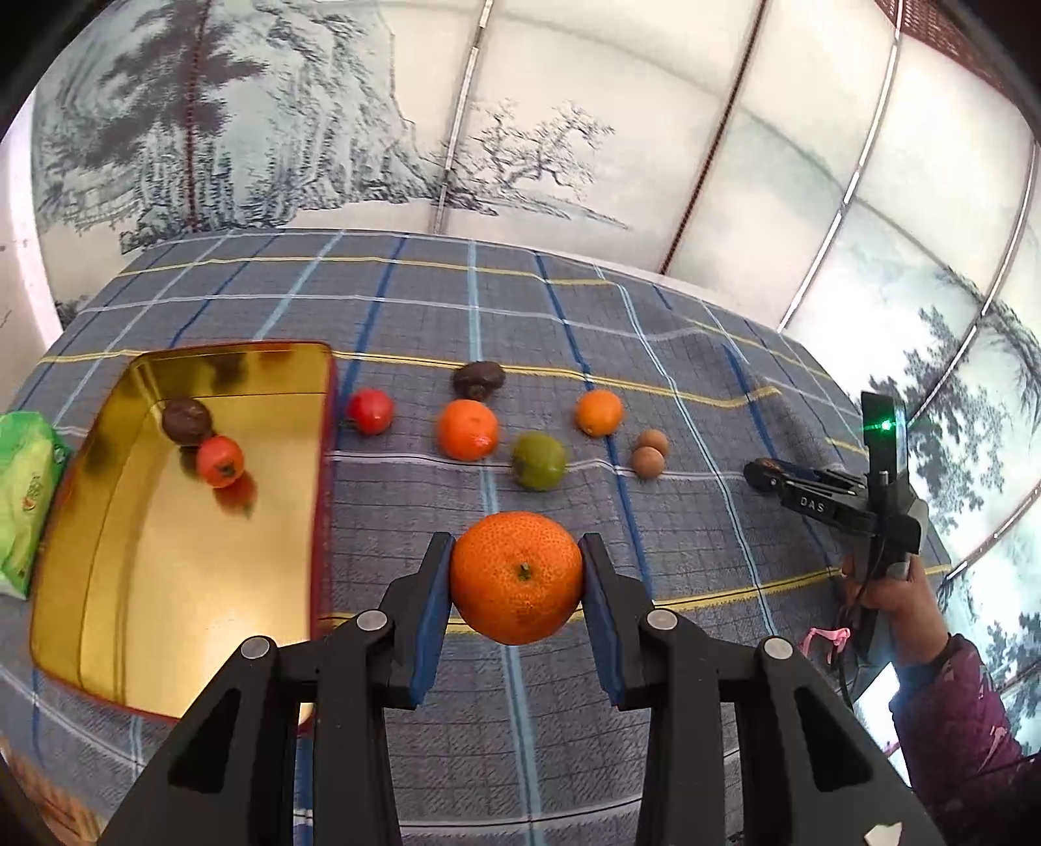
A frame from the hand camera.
### I need to know which is nearer the camera, the green fruit at 540,456 or the small orange fruit at 514,574.
small orange fruit

### Can you estimate how wide the green fruit at 540,456 actually is in centimeters? Leave out the unit.
3.3

